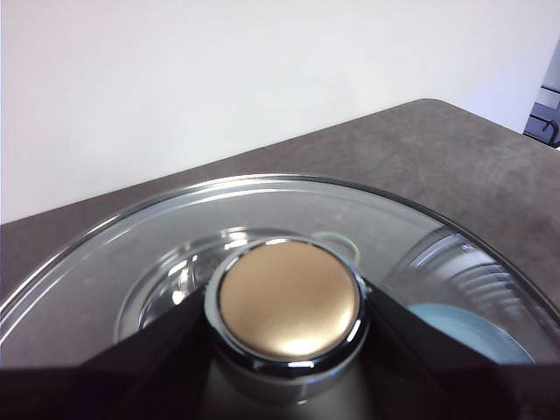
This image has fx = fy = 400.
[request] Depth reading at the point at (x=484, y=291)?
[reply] From the lens, the point at (x=484, y=291) is about 0.172 m away.
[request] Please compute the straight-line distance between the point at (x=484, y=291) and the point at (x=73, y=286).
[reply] Measured point to point, the point at (x=484, y=291) and the point at (x=73, y=286) are 0.174 m apart.
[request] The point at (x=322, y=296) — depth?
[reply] The distance between the lens and the point at (x=322, y=296) is 0.095 m.
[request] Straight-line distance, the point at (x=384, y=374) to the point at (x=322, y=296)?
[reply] Going straight from the point at (x=384, y=374) to the point at (x=322, y=296) covers 0.026 m.
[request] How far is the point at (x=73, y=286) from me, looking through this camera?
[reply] The z-distance from the camera to the point at (x=73, y=286) is 0.167 m.
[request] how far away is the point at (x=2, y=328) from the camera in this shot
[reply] From where the picture was taken, the point at (x=2, y=328) is about 0.151 m away.
